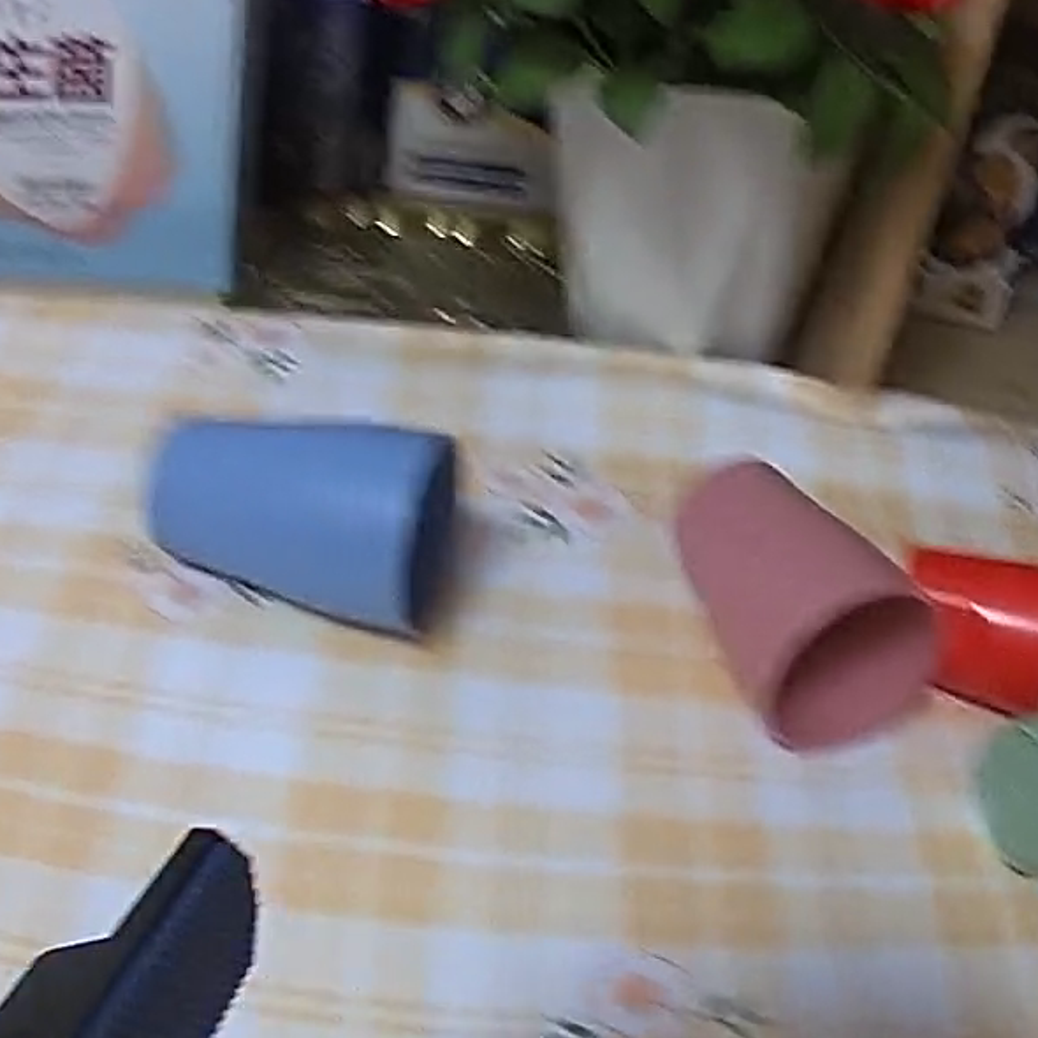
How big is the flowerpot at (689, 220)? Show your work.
Physical size ≈ 14.1 cm
Edges: (562, 209), (828, 232)
Apparent size = sqrt((828 - 562)^2 + (232 - 209)^2) = 267 px
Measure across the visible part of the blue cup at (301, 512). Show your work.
Physical size ≈ 6.1 cm
Edges: (287, 598), (316, 425)
Apparent size = sqrt((316 - 287)^2 + (598 - 425)^2) = 175 px
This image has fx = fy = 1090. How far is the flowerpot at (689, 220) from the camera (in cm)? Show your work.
Depth = focal length * physical size / apparent size = 1090 * 14.1 / 267 = 57.6 cm
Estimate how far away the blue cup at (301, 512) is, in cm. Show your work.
Depth = focal length * physical size / apparent size = 1090 * 6.1 / 175 = 38.0 cm
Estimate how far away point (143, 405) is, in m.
0.467
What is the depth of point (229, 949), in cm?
10.3
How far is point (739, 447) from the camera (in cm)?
53.3
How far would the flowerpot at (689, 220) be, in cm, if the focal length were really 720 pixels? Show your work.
Depth = focal length * physical size / apparent size = 720 * 14.1 / 267 = 38.0 cm
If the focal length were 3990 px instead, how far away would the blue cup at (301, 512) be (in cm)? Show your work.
Depth = focal length * physical size / apparent size = 3990 * 6.1 / 175 = 139.1 cm
